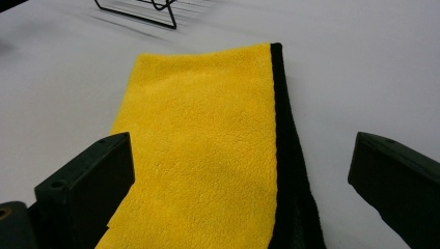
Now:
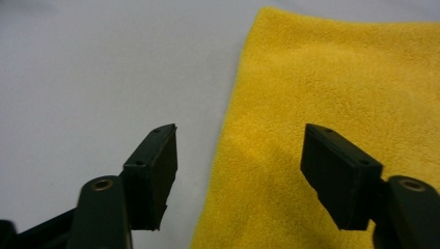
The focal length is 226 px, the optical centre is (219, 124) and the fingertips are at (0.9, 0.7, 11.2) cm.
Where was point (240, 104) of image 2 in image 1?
[116, 126]
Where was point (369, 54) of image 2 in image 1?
[215, 73]
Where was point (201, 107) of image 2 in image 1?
[98, 135]
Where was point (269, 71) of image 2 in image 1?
[141, 98]
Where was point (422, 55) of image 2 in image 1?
[247, 68]
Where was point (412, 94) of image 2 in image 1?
[237, 96]
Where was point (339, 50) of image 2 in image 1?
[195, 74]
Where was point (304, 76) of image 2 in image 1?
[166, 97]
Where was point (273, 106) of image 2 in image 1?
[139, 123]
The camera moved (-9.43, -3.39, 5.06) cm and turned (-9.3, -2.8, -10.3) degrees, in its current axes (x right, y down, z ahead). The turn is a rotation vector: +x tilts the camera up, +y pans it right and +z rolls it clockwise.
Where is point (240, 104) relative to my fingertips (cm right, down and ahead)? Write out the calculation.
Same point in image 1: (116, 126)
Lens distortion: small
Corrected for the turn = (116, 126) rotated by (9.3, 2.8, 10.3) degrees = (132, 72)
Disparity in x = 132 - 240 = -108 px
Pixels from centre = 132 - 219 = -87 px
Depth = (focal length * move right - pixels from centre * move ahead) / disparity = (226 * (-9.43) - (-87) * 5.06) / (-108) = (-2131.18 - (-440.22)) / (-108) = -1690.96 / (-108) = 15.7 cm
Right of the camera = (x - centre x) * depth / focal length = (240 - 219) * 15.7 / 226 = 1.5 cm
Down from the camera = (y - centre y) * depth / focal length = (104 - 124) * 15.7 / 226 = -1.4 cm
Offset = (right, down, depth) - fingertips = (1.5, -1.4, 15.7) - (0.9, 0.7, 11.2) = (0.6, -2.1, 4.5) cm
Between the fingers? no
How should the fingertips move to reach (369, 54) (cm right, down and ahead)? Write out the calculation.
Same point in image 1: (215, 73)
Lens distortion: small
Corrected for the turn = (215, 73) rotated by (9.3, 2.8, 10.3) degrees = (239, 34)
Disparity in x = 239 - 369 = -130 px
Pixels from centre = 239 - 219 = 20 px
Depth = (focal length * move right - pixels from centre * move ahead) / disparity = (226 * (-9.43) - 20 * 5.06) / (-130) = (-2131.18 - 101.2) / (-130) = -2232.38 / (-130) = 17.2 cm
Right of the camera ≈ 11.6 cm
Down from the camera ≈ -5.4 cm
Offset = (right, down, depth) - fingertips = (11.6, -5.4, 17.2) - (0.9, 0.7, 11.2) = (10.7, -6.1, 6.0) cm
Between the fingers? no
